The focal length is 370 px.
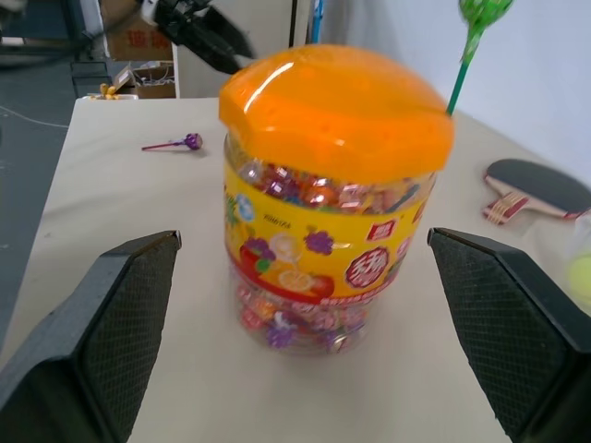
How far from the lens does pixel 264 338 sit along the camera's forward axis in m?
0.299

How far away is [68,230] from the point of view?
374 mm

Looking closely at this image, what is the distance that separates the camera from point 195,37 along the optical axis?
1.160ft

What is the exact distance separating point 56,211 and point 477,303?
0.431 m

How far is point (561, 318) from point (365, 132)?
0.133 m

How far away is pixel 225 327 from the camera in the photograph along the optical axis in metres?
0.303

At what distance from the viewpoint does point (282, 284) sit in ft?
0.808

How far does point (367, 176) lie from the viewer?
7.36 inches

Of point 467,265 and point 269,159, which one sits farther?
point 269,159

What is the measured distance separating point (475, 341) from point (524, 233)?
0.426 meters

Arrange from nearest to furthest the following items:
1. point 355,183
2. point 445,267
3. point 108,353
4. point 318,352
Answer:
1. point 108,353
2. point 445,267
3. point 355,183
4. point 318,352

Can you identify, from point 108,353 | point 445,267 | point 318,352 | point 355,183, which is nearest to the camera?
point 108,353

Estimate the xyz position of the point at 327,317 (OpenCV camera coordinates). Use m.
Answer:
(0.029, 0.071, 0.265)

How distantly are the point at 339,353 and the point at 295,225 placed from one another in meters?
0.138

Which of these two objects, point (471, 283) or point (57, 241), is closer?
point (471, 283)

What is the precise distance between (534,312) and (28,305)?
0.349 m

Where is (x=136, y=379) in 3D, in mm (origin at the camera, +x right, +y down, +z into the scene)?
(-30, 32, 72)

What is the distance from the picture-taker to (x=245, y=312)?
304 millimetres

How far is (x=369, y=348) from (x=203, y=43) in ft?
1.056

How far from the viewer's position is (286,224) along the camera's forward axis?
0.707ft

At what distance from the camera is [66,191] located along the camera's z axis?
425 mm

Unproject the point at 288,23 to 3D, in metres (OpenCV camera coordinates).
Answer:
(0.004, -0.523, 0.969)
